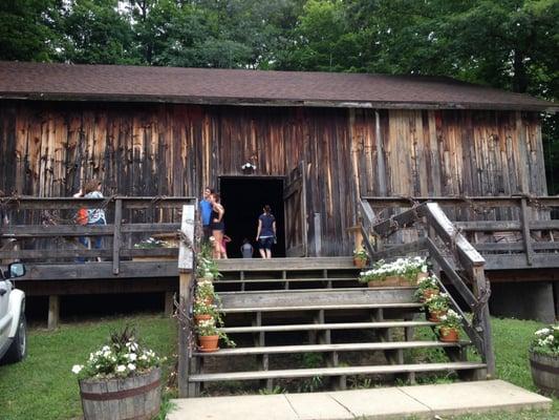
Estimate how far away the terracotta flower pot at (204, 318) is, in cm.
496.1
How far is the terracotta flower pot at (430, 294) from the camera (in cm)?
580.9
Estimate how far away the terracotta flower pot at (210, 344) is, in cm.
487.5
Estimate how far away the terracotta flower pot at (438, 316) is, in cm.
557.4
